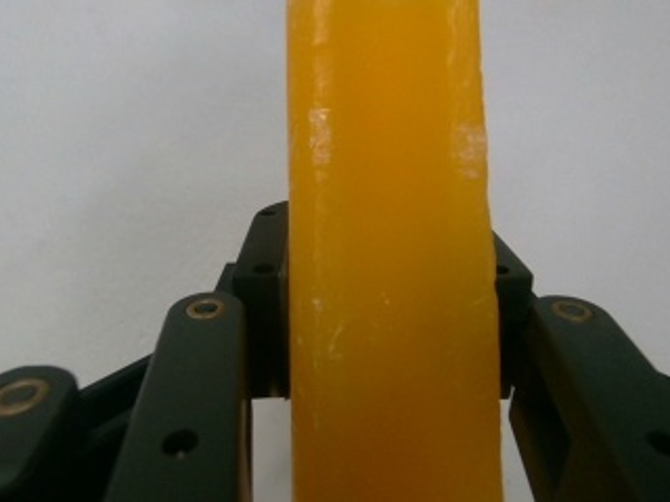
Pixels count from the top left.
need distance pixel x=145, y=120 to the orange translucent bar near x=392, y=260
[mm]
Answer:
approx. 153 millimeters
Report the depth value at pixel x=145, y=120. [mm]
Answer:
approx. 186 millimeters
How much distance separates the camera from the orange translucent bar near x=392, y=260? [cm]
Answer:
approx. 7.4 centimeters
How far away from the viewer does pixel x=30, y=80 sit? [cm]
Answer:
approx. 19.0 centimeters
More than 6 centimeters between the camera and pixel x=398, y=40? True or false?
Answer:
true
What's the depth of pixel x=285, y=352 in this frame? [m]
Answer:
approx. 0.085 meters
